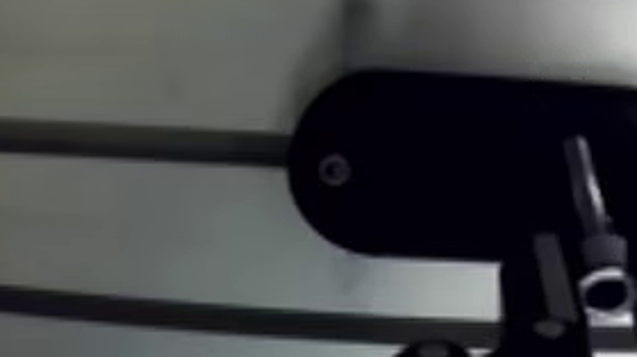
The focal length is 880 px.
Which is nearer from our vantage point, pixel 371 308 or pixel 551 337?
pixel 551 337

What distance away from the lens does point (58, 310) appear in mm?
245

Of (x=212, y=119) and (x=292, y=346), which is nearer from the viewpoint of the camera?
(x=212, y=119)

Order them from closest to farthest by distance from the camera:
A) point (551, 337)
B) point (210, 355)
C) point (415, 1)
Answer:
point (551, 337), point (415, 1), point (210, 355)

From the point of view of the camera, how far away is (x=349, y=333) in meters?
0.239

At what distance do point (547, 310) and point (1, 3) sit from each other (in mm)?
152

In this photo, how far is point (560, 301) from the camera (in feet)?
0.473

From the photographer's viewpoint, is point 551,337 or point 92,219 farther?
point 92,219

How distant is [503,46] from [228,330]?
0.108 meters

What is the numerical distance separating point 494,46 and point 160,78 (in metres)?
0.081

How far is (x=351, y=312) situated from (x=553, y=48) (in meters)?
0.088

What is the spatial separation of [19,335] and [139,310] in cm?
4.0

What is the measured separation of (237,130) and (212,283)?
0.044m

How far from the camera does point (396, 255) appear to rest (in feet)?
0.693

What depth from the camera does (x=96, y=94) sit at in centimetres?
21.5

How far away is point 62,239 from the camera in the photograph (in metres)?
0.233

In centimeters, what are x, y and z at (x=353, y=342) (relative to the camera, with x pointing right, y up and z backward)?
(0.9, -4.5, -23.8)

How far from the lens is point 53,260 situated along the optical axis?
0.235 meters

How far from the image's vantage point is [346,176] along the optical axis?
0.205 metres

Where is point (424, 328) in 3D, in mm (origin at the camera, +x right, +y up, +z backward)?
(29, -41, -237)

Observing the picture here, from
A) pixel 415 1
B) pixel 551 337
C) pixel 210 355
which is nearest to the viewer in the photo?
pixel 551 337

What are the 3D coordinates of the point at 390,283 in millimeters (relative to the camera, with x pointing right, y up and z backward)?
(19, -28, -229)

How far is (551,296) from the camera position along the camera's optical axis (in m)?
0.147
